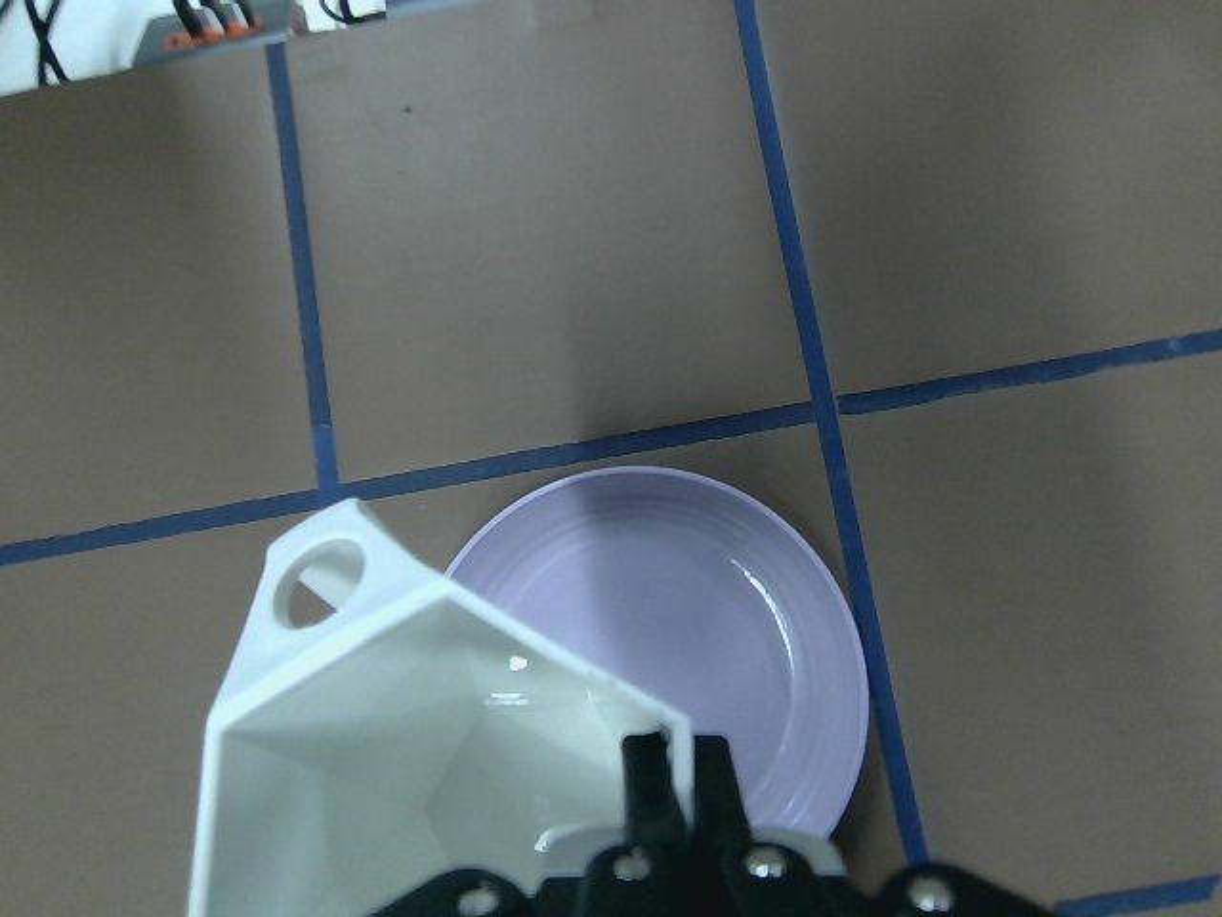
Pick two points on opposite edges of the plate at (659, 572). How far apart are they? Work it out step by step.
Physical size ≈ 17.9 cm
Edge pixels: (544, 488), (861, 749)
Apparent size = √((861 − 544)² + (749 − 488)²) = 411 px
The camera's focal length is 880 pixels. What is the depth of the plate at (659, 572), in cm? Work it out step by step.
Depth = focal length × physical size / apparent size = 880 × 17.9 / 411 = 38.3 cm
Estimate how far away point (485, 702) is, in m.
0.223
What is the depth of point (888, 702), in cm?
40.1
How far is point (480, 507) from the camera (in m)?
0.419
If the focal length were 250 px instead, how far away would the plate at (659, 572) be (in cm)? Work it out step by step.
Depth = focal length × physical size / apparent size = 250 × 17.9 / 411 = 10.9 cm
